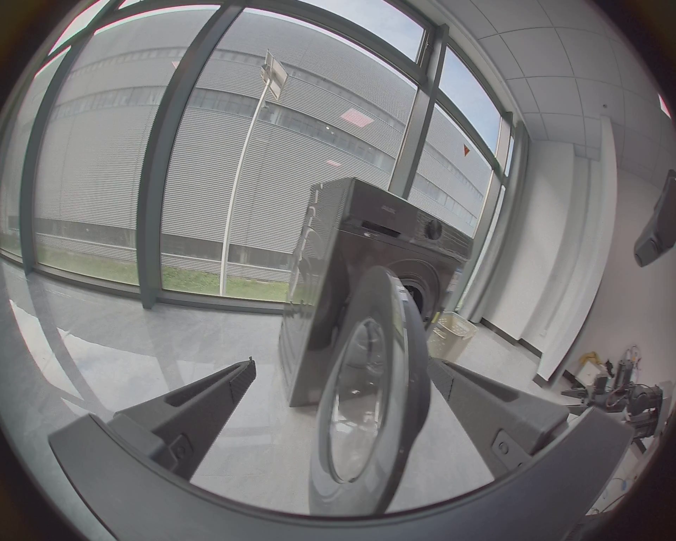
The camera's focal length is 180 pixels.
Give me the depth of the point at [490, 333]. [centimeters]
Close to 192.2 centimeters.

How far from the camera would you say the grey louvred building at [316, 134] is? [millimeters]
The depth is 927 millimeters.

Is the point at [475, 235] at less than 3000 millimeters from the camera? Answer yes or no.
yes

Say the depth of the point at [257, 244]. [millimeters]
It's 1053 millimeters away.

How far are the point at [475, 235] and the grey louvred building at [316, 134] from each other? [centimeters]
Somewhere around 203.6 centimeters.

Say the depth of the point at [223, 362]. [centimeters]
The point at [223, 362] sits about 70.3 centimeters away.

